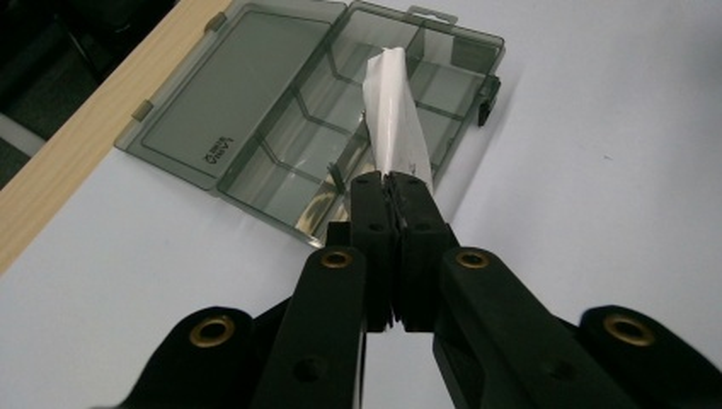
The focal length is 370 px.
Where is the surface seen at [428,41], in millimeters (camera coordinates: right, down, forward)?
(55, -133, 300)

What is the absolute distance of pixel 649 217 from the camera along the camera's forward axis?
0.243m

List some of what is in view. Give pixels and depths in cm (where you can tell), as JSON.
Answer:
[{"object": "box", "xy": [257, 120]}, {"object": "packet", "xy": [392, 128], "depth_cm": 10.9}]

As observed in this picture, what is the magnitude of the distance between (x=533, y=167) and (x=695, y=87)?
143mm

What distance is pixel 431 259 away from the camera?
0.082 meters

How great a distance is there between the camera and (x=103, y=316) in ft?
0.862

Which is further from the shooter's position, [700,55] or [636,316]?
[700,55]

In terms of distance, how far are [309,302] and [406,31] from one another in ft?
0.946

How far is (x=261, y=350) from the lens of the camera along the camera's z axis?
6.3 centimetres

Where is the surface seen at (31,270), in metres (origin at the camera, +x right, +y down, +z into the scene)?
(-0.256, 0.051, 0.285)

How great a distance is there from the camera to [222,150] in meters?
0.288

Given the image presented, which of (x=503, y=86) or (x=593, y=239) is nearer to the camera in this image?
(x=593, y=239)

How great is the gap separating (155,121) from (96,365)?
19.5 cm

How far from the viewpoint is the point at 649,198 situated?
0.248 meters

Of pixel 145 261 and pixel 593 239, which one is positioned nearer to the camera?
pixel 593 239

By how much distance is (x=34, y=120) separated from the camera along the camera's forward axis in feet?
4.129

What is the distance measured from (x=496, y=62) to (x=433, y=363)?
20.9 centimetres

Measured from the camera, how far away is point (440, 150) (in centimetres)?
28.2
